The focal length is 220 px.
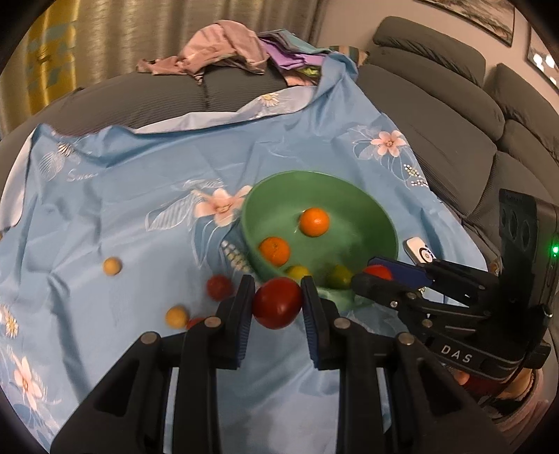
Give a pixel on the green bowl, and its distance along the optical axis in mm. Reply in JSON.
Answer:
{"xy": [384, 224], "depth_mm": 279}

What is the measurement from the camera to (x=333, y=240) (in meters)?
0.331

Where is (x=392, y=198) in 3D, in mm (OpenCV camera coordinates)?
(273, -72, 470)

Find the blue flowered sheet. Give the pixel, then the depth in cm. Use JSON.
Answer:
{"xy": [140, 196], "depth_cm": 32.7}

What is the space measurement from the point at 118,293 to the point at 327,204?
1.128 ft

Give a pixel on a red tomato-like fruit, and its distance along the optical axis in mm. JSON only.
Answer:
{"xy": [278, 303], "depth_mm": 100}

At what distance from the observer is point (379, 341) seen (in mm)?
69

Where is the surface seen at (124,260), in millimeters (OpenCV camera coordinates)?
(-222, 46, 244)

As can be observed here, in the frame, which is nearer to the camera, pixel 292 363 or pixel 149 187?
pixel 292 363

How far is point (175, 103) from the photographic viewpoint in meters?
0.435

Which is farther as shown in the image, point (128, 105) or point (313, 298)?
point (128, 105)

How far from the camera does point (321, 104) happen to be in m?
0.597

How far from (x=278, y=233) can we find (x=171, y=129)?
0.381m

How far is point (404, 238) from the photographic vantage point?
375 mm

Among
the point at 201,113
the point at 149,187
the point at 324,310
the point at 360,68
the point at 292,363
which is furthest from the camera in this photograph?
the point at 360,68

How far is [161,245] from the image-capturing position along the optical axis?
272 millimetres

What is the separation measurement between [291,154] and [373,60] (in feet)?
2.405

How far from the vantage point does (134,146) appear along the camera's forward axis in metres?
0.399

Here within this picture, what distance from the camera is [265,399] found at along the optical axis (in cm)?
15.3

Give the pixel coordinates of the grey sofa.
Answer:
[454, 133]

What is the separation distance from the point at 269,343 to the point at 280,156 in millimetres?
401
